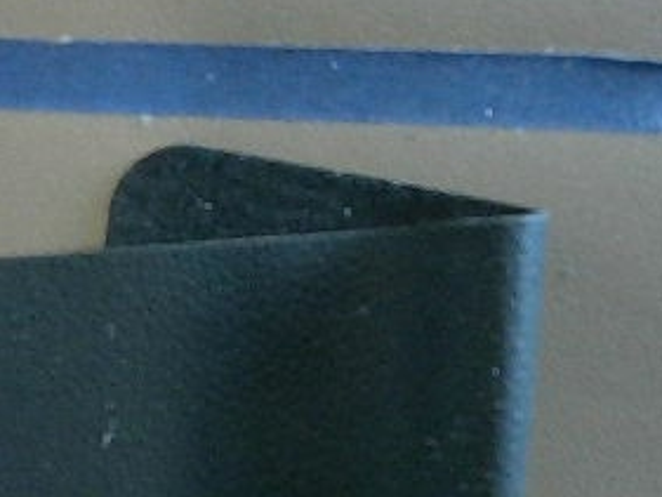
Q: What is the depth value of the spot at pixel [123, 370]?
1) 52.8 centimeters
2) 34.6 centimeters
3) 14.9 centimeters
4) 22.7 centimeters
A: 3)
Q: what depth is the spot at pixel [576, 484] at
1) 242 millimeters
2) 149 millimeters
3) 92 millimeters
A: 2)
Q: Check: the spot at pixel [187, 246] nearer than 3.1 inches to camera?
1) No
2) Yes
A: 1)
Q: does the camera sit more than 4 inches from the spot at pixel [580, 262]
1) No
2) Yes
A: 2)
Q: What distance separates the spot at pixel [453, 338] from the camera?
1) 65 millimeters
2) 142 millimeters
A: 2)
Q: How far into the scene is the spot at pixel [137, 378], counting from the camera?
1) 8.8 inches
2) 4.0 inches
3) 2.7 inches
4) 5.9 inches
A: 4)
